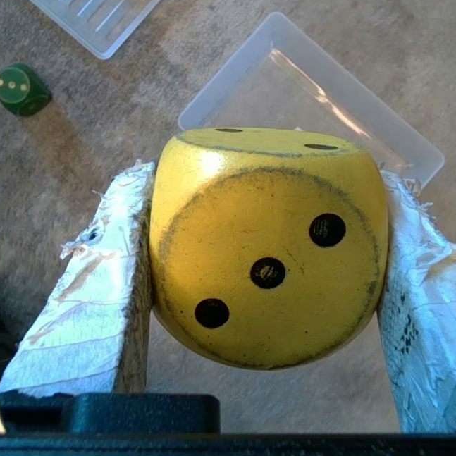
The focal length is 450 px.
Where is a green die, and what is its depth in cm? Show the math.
Position in the image: (20, 89)
Endpoints: (3, 70), (37, 111)
Size in the image = sqrt((37 - 3)^2 + (111 - 70)^2) = 53 px
Actual size ≈ 6.3 cm
Depth = focal length * actual size / size in the image = 450 * 6.3 / 53 = 53.5 cm
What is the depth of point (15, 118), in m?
0.601
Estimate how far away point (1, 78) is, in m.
0.550
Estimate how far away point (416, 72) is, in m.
0.590
